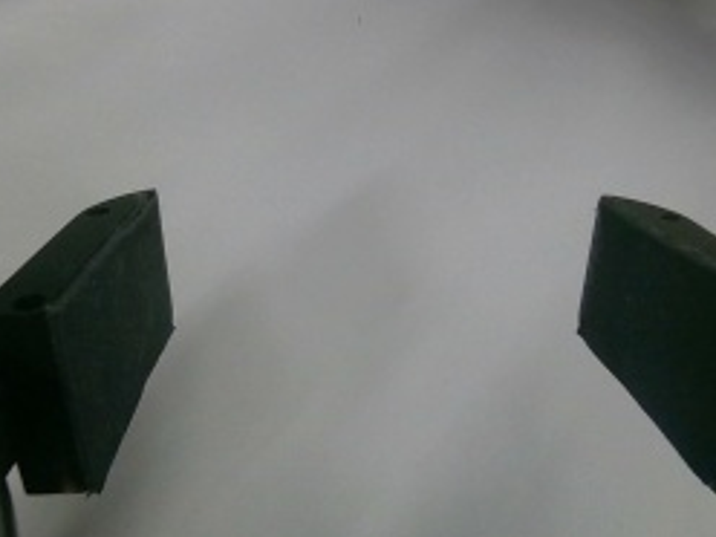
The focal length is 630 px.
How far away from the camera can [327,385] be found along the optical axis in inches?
5.26

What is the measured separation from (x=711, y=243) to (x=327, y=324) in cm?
7.7

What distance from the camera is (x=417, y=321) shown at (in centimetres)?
14.7

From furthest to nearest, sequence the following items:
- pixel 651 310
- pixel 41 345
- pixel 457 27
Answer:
1. pixel 457 27
2. pixel 651 310
3. pixel 41 345

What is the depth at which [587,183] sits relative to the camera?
18.5cm

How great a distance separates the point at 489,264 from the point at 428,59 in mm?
65

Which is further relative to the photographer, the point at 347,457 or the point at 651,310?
the point at 347,457

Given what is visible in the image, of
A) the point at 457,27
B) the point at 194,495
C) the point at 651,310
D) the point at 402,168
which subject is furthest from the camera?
the point at 457,27

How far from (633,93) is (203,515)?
0.603 ft

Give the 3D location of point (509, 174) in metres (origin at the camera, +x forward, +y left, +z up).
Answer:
(0.176, -0.042, 0.026)

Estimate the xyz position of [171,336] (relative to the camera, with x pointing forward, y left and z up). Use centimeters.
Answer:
(12.6, 3.8, -1.4)

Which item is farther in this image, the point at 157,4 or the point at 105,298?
the point at 157,4

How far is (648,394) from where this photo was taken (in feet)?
0.31

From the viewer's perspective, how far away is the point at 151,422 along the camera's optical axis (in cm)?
11.8

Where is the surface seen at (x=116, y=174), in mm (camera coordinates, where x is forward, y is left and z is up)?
(137, 54, 21)

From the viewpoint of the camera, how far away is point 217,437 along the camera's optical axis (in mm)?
122

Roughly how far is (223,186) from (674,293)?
0.10 meters

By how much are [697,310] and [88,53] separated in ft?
0.45

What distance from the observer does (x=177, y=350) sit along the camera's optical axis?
0.412ft

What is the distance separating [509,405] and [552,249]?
4.7cm

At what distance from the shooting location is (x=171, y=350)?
125 millimetres

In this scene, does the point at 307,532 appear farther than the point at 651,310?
Yes

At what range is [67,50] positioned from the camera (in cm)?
14.5
